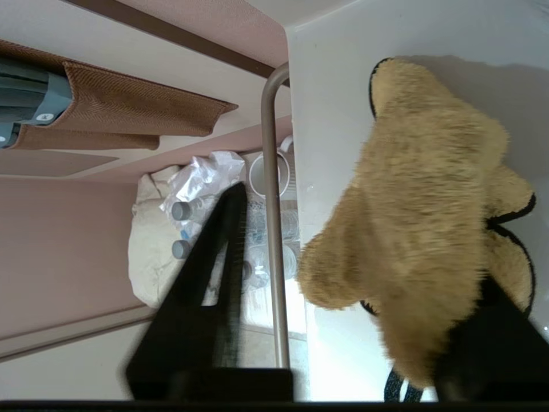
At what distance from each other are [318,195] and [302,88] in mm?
83

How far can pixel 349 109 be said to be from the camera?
0.254 meters

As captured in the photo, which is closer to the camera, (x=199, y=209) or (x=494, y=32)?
(x=494, y=32)

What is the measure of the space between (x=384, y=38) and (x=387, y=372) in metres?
0.213

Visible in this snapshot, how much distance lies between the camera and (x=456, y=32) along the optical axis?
211mm

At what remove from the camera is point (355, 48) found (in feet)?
0.830

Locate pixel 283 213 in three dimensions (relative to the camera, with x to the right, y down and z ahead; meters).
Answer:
(0.017, 0.013, 0.708)

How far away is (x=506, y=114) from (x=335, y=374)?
19.3cm

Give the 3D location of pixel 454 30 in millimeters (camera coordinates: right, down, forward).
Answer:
(103, -100, 211)

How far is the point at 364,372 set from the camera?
0.241 meters

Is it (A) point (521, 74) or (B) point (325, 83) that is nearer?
(A) point (521, 74)

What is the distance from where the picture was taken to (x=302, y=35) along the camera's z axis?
283mm

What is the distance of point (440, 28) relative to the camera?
0.217 m

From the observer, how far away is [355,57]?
253mm

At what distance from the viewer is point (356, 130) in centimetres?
24.9

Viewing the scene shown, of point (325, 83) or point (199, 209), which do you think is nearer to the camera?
point (325, 83)

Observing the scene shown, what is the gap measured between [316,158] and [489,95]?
0.375 ft
